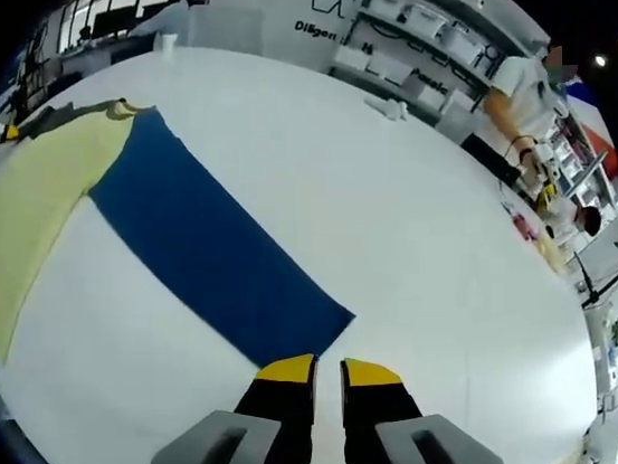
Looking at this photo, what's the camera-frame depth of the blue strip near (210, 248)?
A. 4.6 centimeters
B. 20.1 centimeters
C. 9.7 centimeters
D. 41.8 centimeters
B.
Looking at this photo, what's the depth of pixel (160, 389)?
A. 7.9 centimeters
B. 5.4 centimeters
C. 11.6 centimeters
C.
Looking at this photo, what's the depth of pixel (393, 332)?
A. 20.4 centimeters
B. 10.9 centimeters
A.
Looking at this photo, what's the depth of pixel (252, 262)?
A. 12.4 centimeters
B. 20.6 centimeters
B.
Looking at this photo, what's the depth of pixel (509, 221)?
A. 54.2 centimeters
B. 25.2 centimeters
A.
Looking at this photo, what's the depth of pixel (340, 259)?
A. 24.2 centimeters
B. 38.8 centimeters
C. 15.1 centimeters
A.
